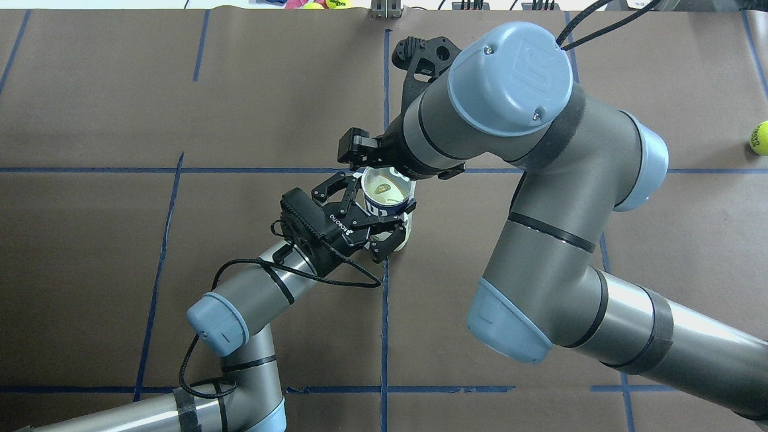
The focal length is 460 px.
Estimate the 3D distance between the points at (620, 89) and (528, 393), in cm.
65.2
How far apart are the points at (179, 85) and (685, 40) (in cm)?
110.0
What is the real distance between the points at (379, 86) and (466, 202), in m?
0.31
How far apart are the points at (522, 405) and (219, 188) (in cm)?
66.6
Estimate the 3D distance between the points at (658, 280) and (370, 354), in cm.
52.6
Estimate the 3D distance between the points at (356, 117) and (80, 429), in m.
0.67
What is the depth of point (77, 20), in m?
1.02
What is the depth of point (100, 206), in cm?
86.1
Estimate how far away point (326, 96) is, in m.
0.96
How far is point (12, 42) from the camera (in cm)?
99.1
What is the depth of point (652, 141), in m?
0.37
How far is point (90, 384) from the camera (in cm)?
75.1
